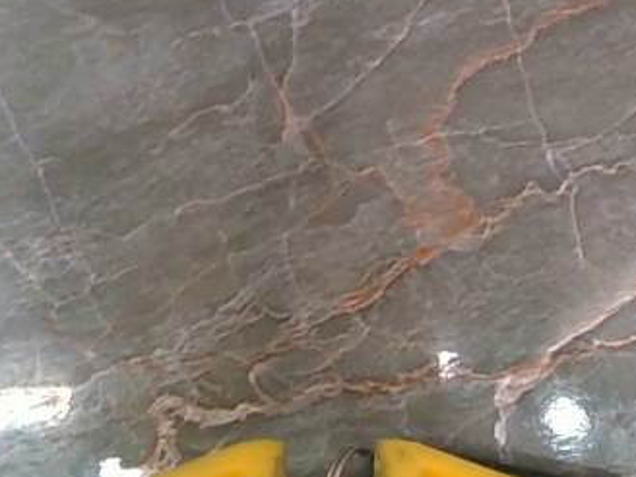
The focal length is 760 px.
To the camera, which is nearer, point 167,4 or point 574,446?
point 167,4

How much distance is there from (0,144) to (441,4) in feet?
0.190

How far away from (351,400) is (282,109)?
0.137ft

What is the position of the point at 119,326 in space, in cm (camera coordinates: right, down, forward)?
(-2.6, 1.2, 10.2)

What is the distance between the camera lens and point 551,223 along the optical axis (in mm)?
104

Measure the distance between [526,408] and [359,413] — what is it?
0.080 ft

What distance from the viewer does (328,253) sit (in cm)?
10.2

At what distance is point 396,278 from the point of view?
104 millimetres

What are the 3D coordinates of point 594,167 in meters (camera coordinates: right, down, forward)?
(0.038, -0.010, 0.103)

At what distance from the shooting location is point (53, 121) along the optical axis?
0.094 m

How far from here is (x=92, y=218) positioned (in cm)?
9.7

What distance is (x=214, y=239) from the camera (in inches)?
3.93

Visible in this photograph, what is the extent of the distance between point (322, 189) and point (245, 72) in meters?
0.018

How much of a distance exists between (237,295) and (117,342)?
0.017 m

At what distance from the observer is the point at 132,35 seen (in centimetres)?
9.2

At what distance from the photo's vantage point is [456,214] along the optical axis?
0.102 metres

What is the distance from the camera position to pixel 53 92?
9.3cm

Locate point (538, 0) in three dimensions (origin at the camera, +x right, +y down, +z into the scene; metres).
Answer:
(0.029, -0.031, 0.096)
